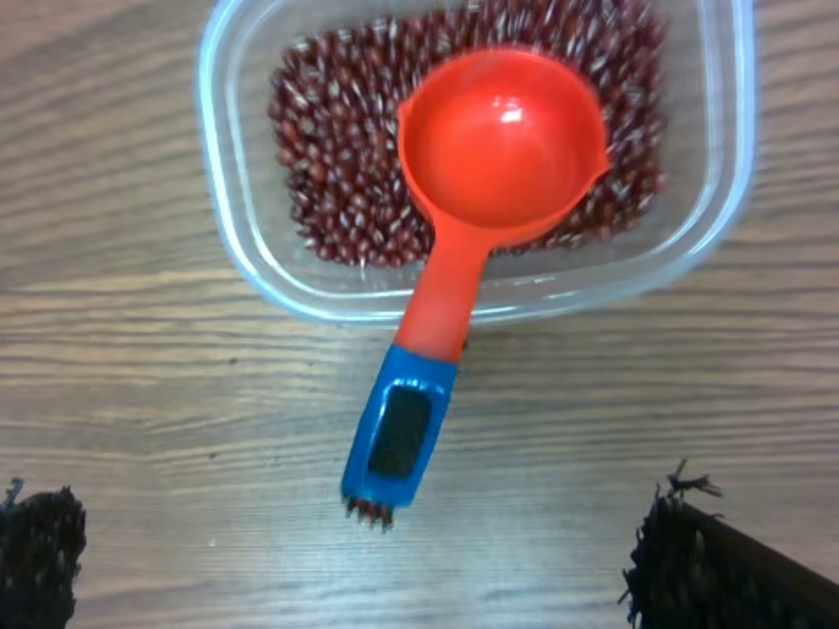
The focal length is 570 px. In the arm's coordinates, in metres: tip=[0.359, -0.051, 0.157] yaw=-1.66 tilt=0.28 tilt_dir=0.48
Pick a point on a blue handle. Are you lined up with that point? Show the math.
Blue handle: at (420, 376)
Going straight down, the gripper lands at: (408, 382)
Offset right in the image ~ 0.004 m
Offset up in the image ~ 0.002 m
Image right, in the arm's axes = (cos(yaw), sin(yaw)) = (cos(-1.66), sin(-1.66)) = (-0.089, -0.996)
Image up, in the arm's axes = (-sin(yaw), cos(yaw)) = (0.996, -0.089)
Move = offset right * image right + offset up * image up = 0.004 * (-0.089, -0.996) + 0.002 * (0.996, -0.089) = (0.002, -0.004) m
Target = tip + move = (0.359, -0.051) + (0.002, -0.004) = (0.361, -0.055) m
Length of the move = sqrt(0.002**2 + (-0.004)**2) = 0.004 m
Lined up (within 0.02 m)? 0.004 < 0.02, so yes
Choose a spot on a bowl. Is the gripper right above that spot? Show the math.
Bowl: at (554, 282)
Going straight down, the gripper lands at: (408, 382)
Offset right in the image ~ 0.044 m
Offset up in the image ~ 0.028 m
Image right, in the arm's axes = (cos(yaw), sin(yaw)) = (cos(-1.66), sin(-1.66)) = (-0.089, -0.996)
Image up, in the arm's axes = (-sin(yaw), cos(yaw)) = (0.996, -0.089)
Move = offset right * image right + offset up * image up = 0.044 * (-0.089, -0.996) + 0.028 * (0.996, -0.089) = (0.024, -0.046) m
Target = tip + move = (0.359, -0.051) + (0.024, -0.046) = (0.383, -0.097) m
Length of the move = sqrt(0.024**2 + (-0.046)**2) = 0.052 m
Lined up (within 0.02 m)? 0.052 >= 0.02, so no
